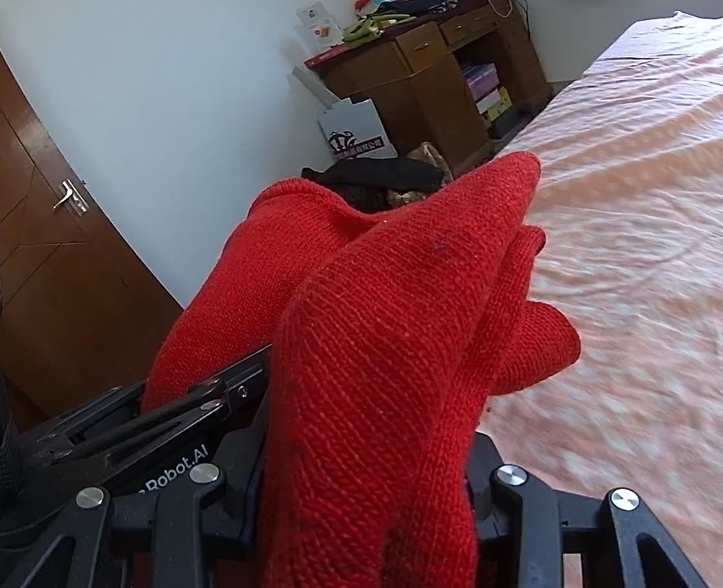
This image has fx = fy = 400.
Prompt: Which has the larger distance to the camera, the point at (581, 316) or the point at (486, 583)?
Response: the point at (581, 316)

Prompt: The point at (148, 149) and the point at (236, 178): which of them is farther from the lens?
Response: the point at (236, 178)

Prompt: What is the distance between the camera and the point at (302, 46)?
Response: 1.61 m

Prompt: How far back from the lens is the point at (599, 469)?
Response: 0.15 m

Prompt: How far does the point at (599, 469) sit from the point at (581, 316)?
Response: 0.10 m

Prompt: So how far away from us is the point at (109, 271) in this picture?
Response: 1.31 m

Prompt: Work out how far the point at (148, 149) is from the point at (486, 583).
Response: 1.69 m

